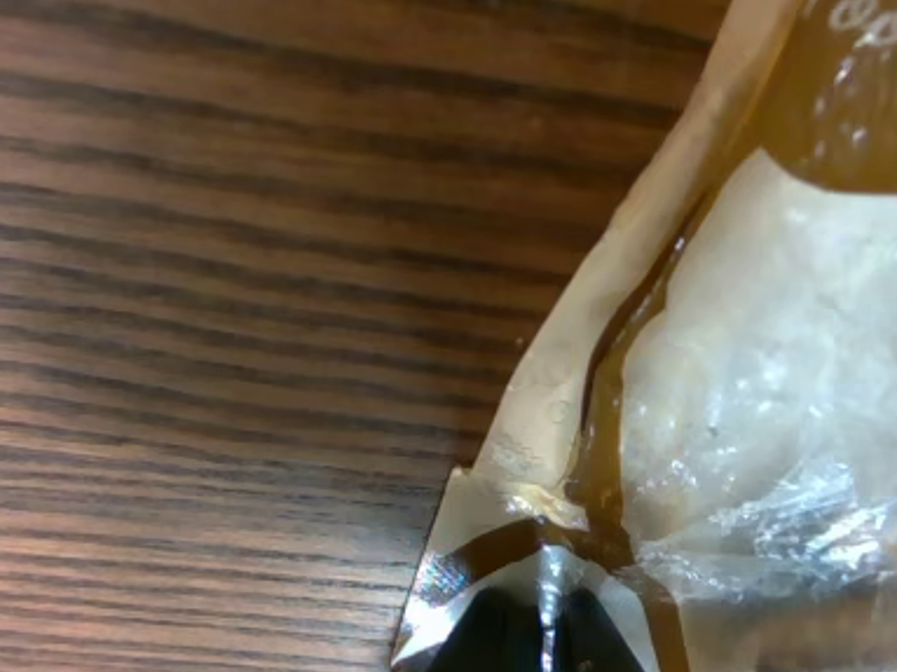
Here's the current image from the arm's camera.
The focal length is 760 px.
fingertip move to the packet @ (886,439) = Right: 3.8 cm / up: 2.9 cm / back: 0.2 cm
